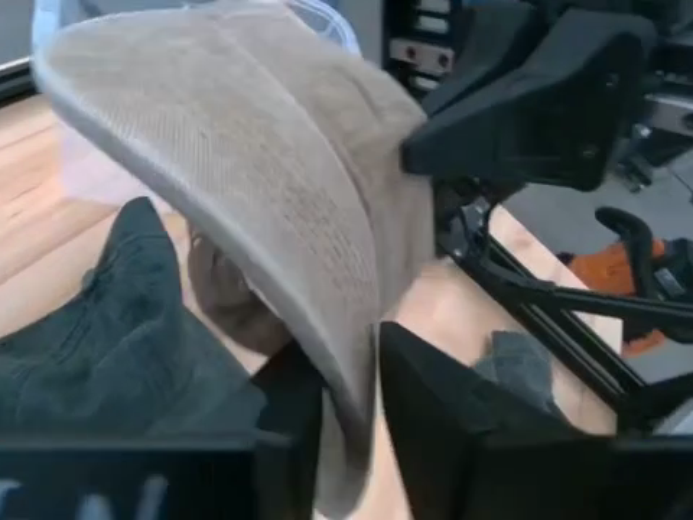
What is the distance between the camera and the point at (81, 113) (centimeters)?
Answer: 7.7
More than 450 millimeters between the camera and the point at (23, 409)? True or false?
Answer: false
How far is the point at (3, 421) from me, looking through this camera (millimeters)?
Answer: 246
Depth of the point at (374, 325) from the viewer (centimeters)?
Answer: 10.6
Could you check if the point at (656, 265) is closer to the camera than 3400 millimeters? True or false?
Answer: true
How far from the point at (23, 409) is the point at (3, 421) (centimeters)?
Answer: 1.4
